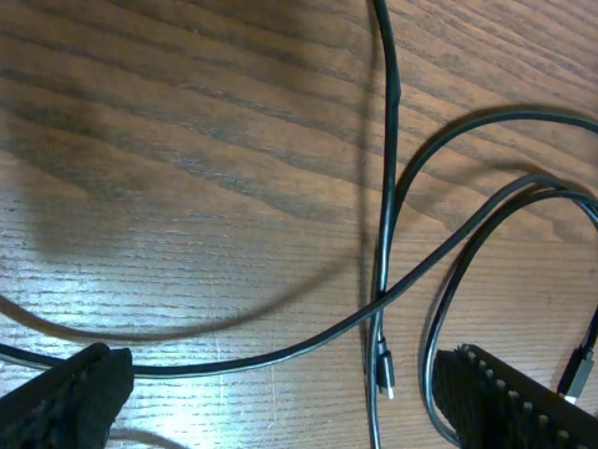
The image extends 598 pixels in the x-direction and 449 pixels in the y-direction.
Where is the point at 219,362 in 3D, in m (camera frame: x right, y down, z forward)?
(-0.034, 0.059, 0.170)

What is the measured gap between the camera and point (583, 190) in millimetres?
239

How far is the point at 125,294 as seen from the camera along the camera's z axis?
0.488 ft

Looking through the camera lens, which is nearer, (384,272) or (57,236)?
(57,236)

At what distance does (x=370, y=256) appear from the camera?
18.9 centimetres

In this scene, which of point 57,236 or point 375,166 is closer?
point 57,236

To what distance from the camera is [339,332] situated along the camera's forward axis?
0.186 m

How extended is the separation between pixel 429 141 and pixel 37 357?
0.597 ft

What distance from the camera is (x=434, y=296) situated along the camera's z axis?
211 millimetres

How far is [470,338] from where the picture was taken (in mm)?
229

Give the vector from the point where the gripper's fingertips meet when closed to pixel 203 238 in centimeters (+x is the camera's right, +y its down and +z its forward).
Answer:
(-3.3, -2.8, 6.1)

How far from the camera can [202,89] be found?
0.473 feet

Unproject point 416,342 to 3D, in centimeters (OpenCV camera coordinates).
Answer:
(6.1, 6.2, 21.3)

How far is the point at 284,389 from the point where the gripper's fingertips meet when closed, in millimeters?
101

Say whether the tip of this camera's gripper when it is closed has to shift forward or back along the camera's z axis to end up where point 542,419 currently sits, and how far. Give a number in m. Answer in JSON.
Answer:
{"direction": "back", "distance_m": 0.030}

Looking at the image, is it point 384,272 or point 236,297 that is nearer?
point 236,297

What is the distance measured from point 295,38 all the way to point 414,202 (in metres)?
0.091

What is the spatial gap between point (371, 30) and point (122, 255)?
0.132 m

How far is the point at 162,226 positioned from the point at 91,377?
0.242 ft

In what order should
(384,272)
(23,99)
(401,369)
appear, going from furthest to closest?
(401,369)
(384,272)
(23,99)

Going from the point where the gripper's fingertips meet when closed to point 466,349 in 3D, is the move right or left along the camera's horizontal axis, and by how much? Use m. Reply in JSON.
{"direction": "right", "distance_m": 0.042}

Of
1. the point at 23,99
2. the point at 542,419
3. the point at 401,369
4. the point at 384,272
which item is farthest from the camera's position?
the point at 401,369

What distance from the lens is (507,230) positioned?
0.221 meters

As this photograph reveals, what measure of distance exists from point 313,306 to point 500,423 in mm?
110

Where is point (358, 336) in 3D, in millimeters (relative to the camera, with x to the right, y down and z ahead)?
(28, 54, 197)

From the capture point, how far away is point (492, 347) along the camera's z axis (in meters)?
0.238

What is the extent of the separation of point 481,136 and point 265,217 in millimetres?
116
